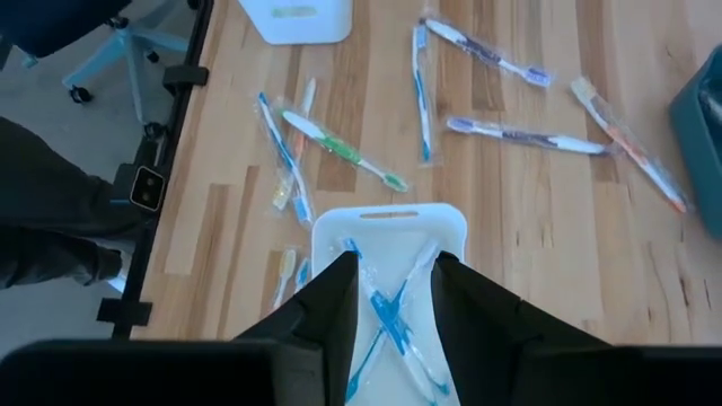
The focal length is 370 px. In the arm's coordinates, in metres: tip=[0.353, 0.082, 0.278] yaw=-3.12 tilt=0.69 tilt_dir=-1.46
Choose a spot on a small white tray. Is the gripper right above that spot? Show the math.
Small white tray: pixel (389, 230)
Going straight down, the gripper lands at: (393, 310)
Error right in the image ~ -0.001 m
Error up in the image ~ 0.080 m
Image right, in the arm's axes = (cos(yaw), sin(yaw)) = (cos(-3.12), sin(-3.12)) = (-1.000, -0.022)
Image up, in the arm's axes = (-sin(yaw), cos(yaw)) = (0.022, -1.000)
Move = error right * image right + error up * image up = -0.001 * (-1.000, -0.022) + 0.080 * (0.022, -1.000) = (0.003, -0.080) m
Goal = tip + move = (0.353, 0.082) + (0.003, -0.080) = (0.356, 0.002) m
Length of the move = sqrt(0.003**2 + (-0.080)**2) = 0.080 m
Lined up (within 0.02 m)? 0.080 >= 0.02, so no
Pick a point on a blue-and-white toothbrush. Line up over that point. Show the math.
Blue-and-white toothbrush: pixel (301, 203)
Going straight down, the gripper lands at: (393, 310)
Error right in the image ~ -0.099 m
Error up in the image ~ 0.115 m
Image right, in the arm's axes = (cos(yaw), sin(yaw)) = (cos(-3.12), sin(-3.12)) = (-1.000, -0.022)
Image up, in the arm's axes = (-sin(yaw), cos(yaw)) = (0.022, -1.000)
Move = error right * image right + error up * image up = -0.099 * (-1.000, -0.022) + 0.115 * (0.022, -1.000) = (0.102, -0.113) m
Goal = tip + move = (0.353, 0.082) + (0.102, -0.113) = (0.455, -0.031) m
Length of the move = sqrt(0.102**2 + (-0.113)**2) = 0.152 m
Lined up before the move (within 0.02 m)? 0.152 >= 0.02, so no
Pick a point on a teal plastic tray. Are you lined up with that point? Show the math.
Teal plastic tray: pixel (697, 130)
Going straight down, the gripper lands at: (393, 310)
Error right in the image ~ 0.314 m
Error up in the image ~ 0.172 m
Image right, in the arm's axes = (cos(yaw), sin(yaw)) = (cos(-3.12), sin(-3.12)) = (-1.000, -0.022)
Image up, in the arm's axes = (-sin(yaw), cos(yaw)) = (0.022, -1.000)
Move = error right * image right + error up * image up = 0.314 * (-1.000, -0.022) + 0.172 * (0.022, -1.000) = (-0.310, -0.179) m
Goal = tip + move = (0.353, 0.082) + (-0.310, -0.179) = (0.043, -0.097) m
Length of the move = sqrt((-0.310)**2 + (-0.179)**2) = 0.358 m
Lined up (within 0.02 m)? 0.358 >= 0.02, so no
